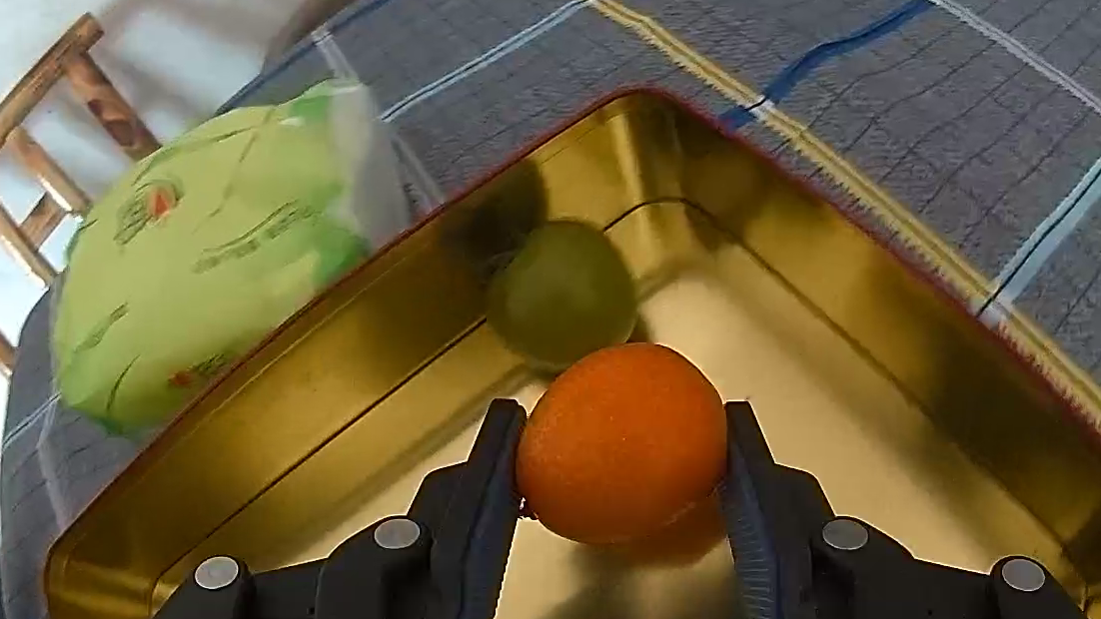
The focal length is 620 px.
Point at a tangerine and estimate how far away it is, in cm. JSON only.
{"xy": [622, 442], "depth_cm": 10.0}
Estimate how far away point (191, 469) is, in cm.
13.4
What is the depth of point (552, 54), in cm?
24.4
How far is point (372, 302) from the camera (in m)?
0.144
